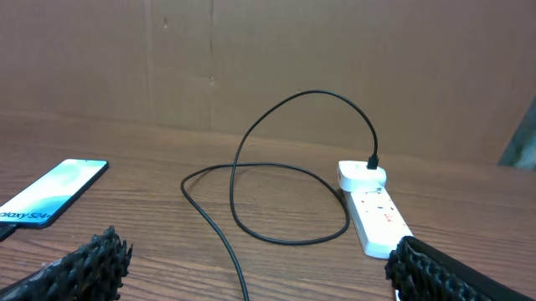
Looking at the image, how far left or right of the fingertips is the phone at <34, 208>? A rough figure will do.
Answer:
In the left-right direction, the phone at <34, 208> is displaced from the claw by 30 centimeters to the left.
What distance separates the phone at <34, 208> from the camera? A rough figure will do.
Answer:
From the lens, the phone at <34, 208> is about 35 centimeters away.
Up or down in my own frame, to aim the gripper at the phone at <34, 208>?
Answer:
In the gripper's frame, pointing straight at the phone at <34, 208> requires the gripper to move down.
